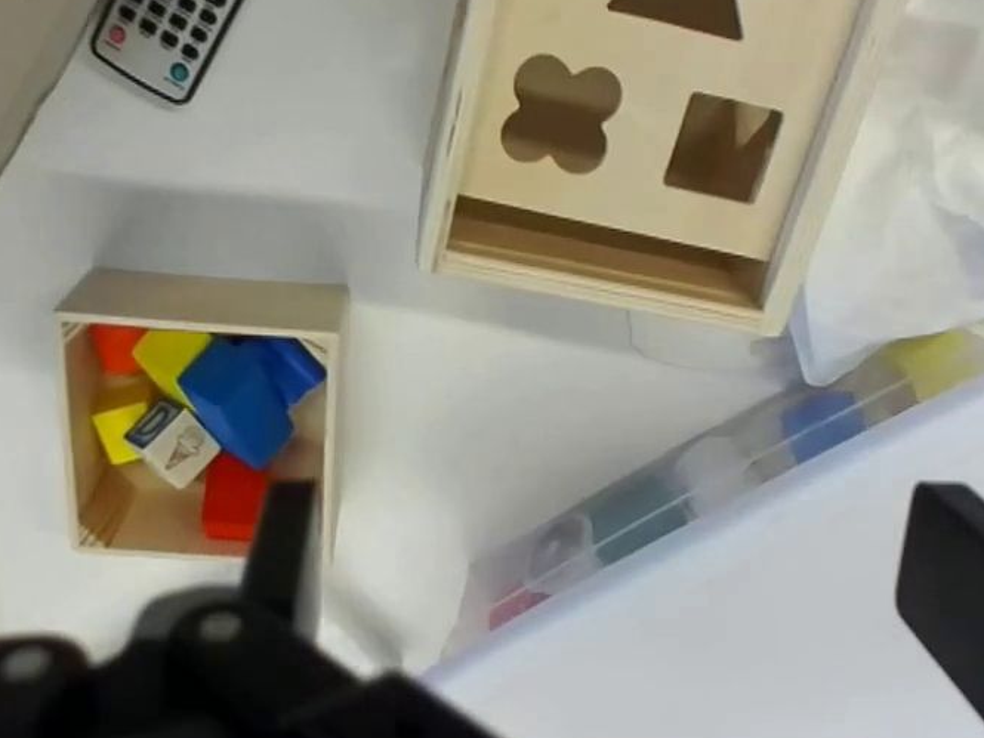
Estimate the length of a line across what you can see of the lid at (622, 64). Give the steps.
Physical span ≈ 14.8 cm
Edges: (454, 32), (865, 112)
Apparent span = √((865 - 454)² + (112 - 32)²) = 419 px
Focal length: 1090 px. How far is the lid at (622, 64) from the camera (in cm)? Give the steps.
Distance from the camera = focal length × physical span / apparent span = 1090 × 14.8 / 419 = 38.5 cm
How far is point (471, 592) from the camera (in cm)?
62.9
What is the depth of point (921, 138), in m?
0.474
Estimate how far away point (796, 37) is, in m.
0.377
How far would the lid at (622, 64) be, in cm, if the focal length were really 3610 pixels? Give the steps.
Distance from the camera = focal length × physical span / apparent span = 3610 × 14.8 / 419 = 127.5 cm
